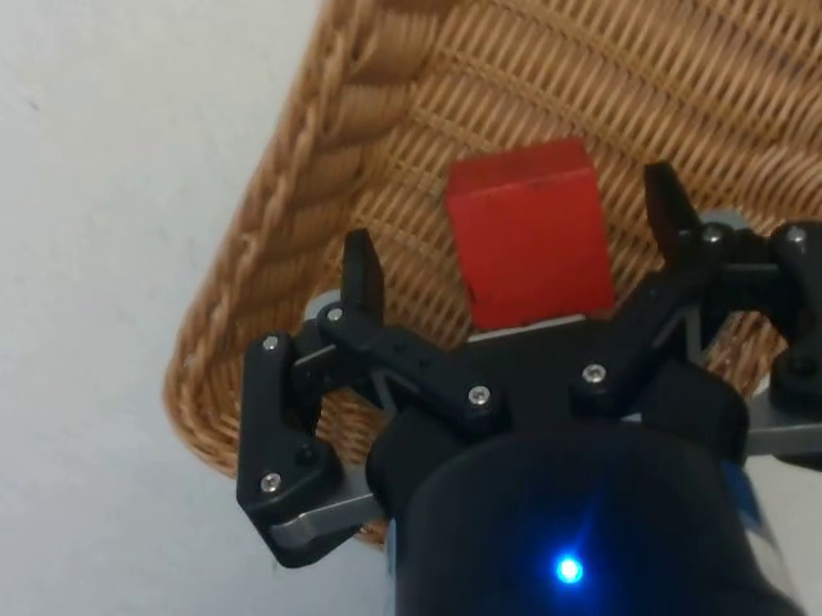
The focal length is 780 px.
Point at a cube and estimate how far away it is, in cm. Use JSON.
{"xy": [529, 231], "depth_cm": 25.9}
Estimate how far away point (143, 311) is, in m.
0.357
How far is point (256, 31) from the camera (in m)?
0.303
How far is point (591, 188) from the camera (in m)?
0.250
